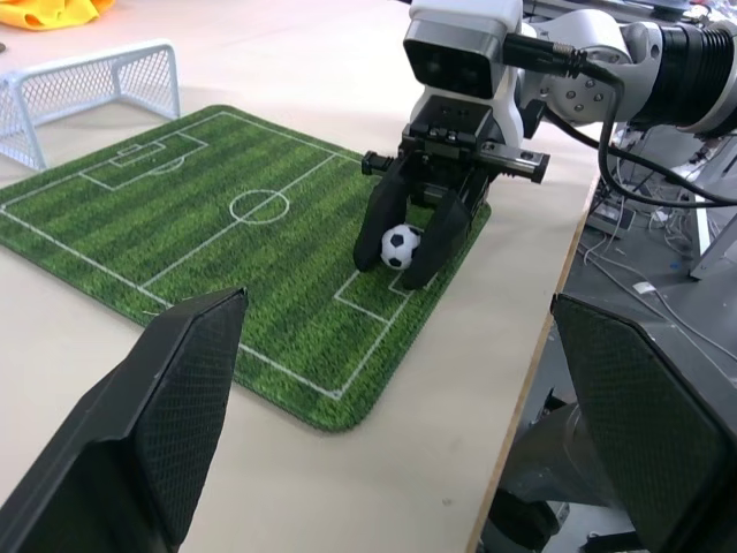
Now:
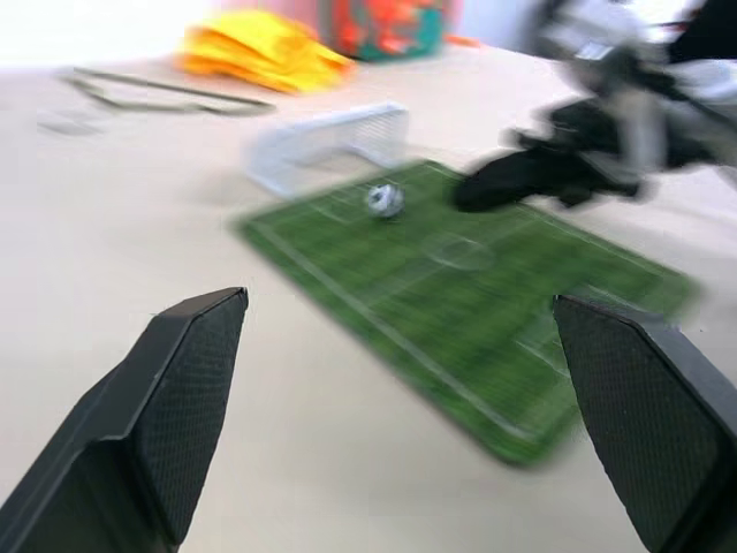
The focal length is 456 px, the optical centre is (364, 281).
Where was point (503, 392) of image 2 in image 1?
[316, 353]
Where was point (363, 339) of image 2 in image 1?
hidden
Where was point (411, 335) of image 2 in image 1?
hidden
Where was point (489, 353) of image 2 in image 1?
[299, 313]
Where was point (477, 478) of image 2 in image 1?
[296, 457]
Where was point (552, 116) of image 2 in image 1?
moved
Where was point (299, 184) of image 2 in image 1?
[53, 149]
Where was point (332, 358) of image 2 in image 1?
[112, 363]
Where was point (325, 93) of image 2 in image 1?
[81, 30]
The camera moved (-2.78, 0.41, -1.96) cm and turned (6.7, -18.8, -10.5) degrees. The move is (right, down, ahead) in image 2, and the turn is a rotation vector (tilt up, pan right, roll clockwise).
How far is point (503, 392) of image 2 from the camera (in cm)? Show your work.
Same point in image 1: (316, 353)
Lens distortion: small
Corrected for the turn = (316, 353) rotated by (-6.7, 18.8, 10.5) degrees = (449, 414)
Disparity in x = 449 - 503 = -54 px
Pixels from centre = 449 - 364 = 85 px
Depth = (focal length · move right - pixels from centre · move ahead) / disparity = (456 · (-2.78) - 85 · (-1.96)) / (-54) = (-1267.68 - (-166.6)) / (-54) = -1101.08 / (-54) = 20.4 cm
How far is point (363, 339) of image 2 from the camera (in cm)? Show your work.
Same point in image 1: hidden, so can't triangulate
Depth by eye ≈ 22.3 cm
